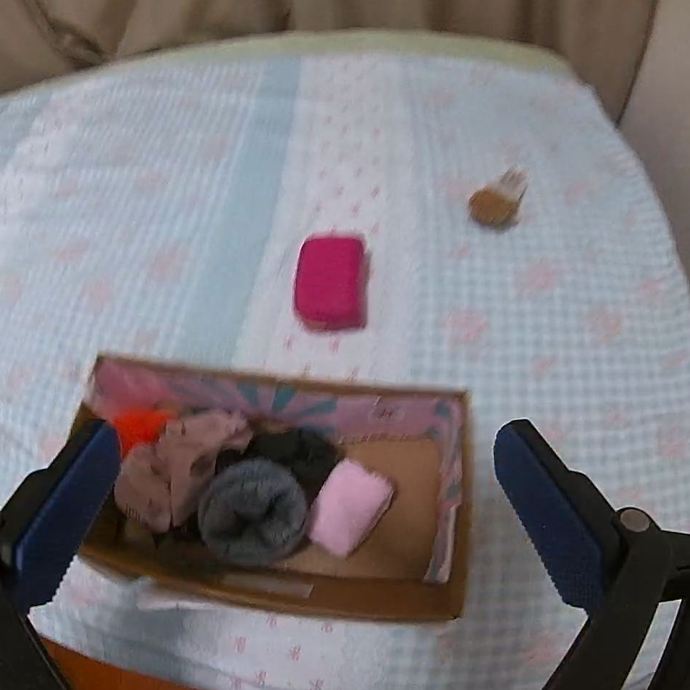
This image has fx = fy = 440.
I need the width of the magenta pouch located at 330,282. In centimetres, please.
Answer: Approx. 7.4 centimetres
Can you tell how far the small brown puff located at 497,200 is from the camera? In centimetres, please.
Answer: Approx. 45.8 centimetres
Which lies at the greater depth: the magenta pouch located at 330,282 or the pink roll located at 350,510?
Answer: The magenta pouch
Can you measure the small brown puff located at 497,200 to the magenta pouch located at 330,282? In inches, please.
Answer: Approx. 8.4 inches
